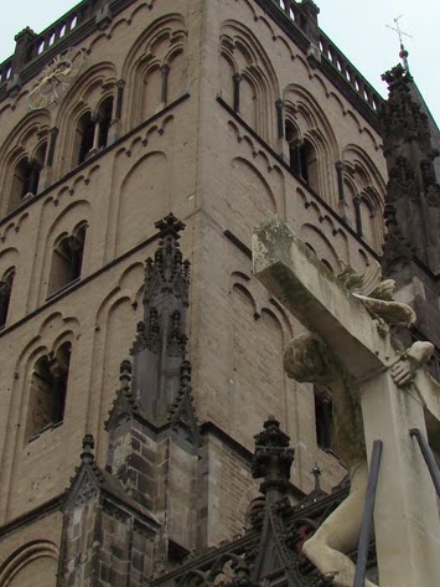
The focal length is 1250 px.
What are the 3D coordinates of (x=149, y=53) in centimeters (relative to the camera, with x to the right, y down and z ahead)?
(-145, -491, 2577)

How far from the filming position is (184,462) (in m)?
15.6

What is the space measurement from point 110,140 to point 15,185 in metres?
3.42

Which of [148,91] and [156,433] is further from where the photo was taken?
[148,91]

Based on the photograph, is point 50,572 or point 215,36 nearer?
point 50,572

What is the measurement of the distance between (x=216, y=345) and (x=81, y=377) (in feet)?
8.68

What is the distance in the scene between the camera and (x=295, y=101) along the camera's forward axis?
2680 cm

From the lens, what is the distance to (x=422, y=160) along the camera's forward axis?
19665 mm

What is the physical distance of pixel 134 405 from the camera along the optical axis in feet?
51.3

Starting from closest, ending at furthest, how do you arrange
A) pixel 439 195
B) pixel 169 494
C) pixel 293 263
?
pixel 293 263
pixel 169 494
pixel 439 195

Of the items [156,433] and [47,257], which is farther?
[47,257]

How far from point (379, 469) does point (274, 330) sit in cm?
1548

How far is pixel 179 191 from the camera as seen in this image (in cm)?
2160

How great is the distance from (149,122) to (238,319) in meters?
5.61

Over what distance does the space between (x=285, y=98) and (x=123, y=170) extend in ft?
14.9

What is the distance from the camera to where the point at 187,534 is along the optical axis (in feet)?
49.4

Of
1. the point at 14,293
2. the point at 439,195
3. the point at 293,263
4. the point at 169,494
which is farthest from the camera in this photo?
the point at 14,293

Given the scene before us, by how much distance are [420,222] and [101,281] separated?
19.6ft

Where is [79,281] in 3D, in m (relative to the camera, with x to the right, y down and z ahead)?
(-2.44, -0.22, 21.87)

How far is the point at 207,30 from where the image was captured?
80.6ft

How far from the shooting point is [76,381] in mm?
20098

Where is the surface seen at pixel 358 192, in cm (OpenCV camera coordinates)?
(304, -220, 2730)

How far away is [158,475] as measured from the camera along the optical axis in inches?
598
